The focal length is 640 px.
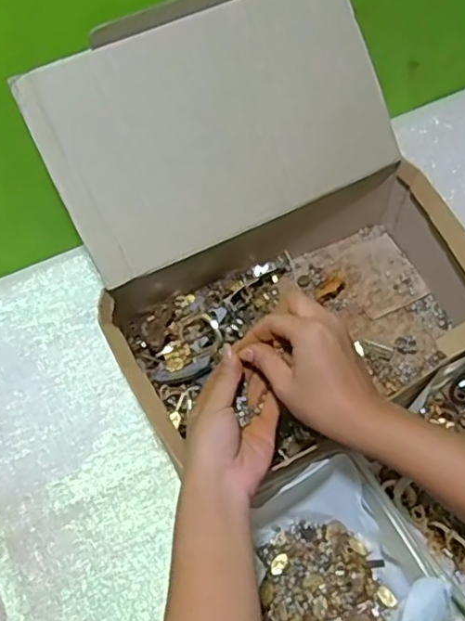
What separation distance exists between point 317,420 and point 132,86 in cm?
33.1

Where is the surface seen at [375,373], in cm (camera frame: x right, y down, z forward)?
(13.9, 6.1, 61.4)

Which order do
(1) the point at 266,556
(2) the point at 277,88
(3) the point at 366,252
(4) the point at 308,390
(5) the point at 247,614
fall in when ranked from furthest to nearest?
1. (3) the point at 366,252
2. (2) the point at 277,88
3. (1) the point at 266,556
4. (4) the point at 308,390
5. (5) the point at 247,614

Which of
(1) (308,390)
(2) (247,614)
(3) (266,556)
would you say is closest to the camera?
(2) (247,614)

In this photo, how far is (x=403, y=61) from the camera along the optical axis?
745mm

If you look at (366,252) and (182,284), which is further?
(366,252)

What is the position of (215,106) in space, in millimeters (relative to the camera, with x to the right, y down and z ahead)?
(-15, -185, 592)

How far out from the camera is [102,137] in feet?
1.864

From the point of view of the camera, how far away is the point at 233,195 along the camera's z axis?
60.6 cm

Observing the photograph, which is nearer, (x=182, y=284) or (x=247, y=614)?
(x=247, y=614)

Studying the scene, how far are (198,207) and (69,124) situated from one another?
0.427 feet

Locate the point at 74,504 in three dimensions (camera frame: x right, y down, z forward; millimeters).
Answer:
(-144, 178, 585)

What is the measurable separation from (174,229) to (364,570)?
34.0 centimetres

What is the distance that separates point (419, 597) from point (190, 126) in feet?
1.436

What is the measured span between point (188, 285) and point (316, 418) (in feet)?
0.829

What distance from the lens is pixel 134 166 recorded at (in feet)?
1.898

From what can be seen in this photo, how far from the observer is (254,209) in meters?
0.609

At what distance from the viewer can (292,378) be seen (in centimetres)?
44.9

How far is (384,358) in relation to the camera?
635 millimetres

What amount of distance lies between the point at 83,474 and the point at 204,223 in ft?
0.860

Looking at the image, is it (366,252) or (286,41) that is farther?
(366,252)

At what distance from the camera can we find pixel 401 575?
51.2 centimetres

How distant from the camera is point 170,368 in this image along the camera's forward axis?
0.618 m
